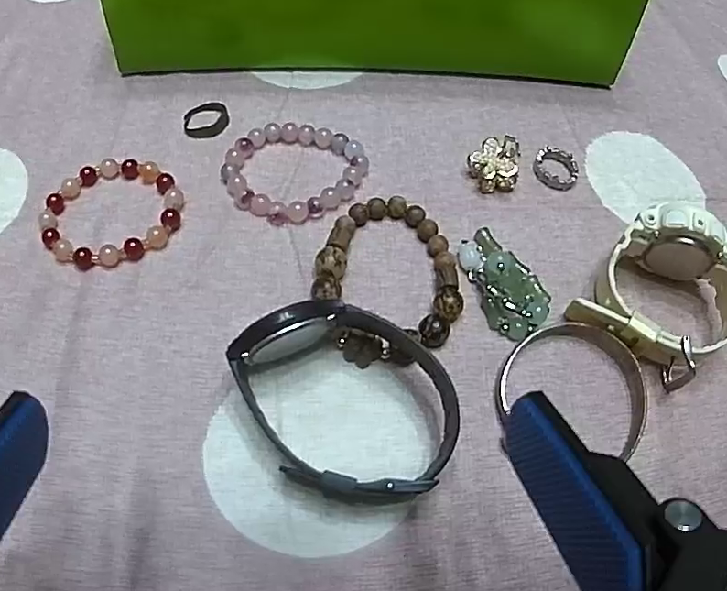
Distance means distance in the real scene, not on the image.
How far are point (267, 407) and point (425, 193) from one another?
111mm

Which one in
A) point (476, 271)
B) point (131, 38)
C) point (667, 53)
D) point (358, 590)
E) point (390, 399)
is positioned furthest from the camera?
point (667, 53)

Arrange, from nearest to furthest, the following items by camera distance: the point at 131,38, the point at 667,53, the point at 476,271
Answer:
the point at 476,271 → the point at 131,38 → the point at 667,53

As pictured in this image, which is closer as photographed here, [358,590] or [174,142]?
[358,590]

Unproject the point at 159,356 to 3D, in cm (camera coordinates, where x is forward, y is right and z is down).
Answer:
(18.5, -7.0, 2.2)

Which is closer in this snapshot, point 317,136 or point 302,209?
point 302,209

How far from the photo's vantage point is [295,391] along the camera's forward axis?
18.5cm

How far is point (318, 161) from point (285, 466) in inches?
5.12

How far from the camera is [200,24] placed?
0.768ft

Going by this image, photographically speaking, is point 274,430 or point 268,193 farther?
point 268,193

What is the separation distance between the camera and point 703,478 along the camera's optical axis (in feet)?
0.595

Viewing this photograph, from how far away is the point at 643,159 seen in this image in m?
0.262

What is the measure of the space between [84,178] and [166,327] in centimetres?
8.2

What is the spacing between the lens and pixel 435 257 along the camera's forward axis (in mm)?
217

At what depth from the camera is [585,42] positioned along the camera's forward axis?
0.848 feet

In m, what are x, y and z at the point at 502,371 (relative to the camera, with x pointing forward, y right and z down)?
(0.195, 0.050, 0.027)

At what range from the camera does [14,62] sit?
0.257 metres

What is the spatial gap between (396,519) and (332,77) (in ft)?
0.676

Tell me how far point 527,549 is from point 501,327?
0.080 metres

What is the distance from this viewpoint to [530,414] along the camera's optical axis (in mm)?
110

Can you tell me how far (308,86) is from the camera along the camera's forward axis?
10.31 inches

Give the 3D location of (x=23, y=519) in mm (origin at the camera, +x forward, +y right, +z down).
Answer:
(149, -106, 77)

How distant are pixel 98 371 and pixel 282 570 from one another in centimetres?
9.2
